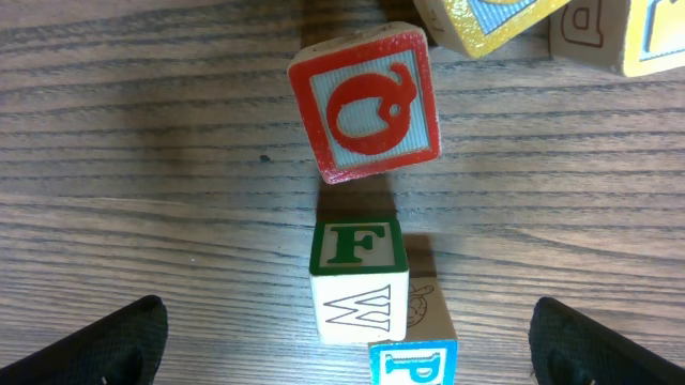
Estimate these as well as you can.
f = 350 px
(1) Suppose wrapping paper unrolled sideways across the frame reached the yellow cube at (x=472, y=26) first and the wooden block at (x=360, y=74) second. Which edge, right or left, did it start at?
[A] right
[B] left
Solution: A
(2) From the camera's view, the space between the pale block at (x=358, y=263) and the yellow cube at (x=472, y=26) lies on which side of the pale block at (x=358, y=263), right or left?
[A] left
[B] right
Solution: B
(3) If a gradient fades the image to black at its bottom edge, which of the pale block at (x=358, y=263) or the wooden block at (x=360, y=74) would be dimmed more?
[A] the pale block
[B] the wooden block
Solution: A
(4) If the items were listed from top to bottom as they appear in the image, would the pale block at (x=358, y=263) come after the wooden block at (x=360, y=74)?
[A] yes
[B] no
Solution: A
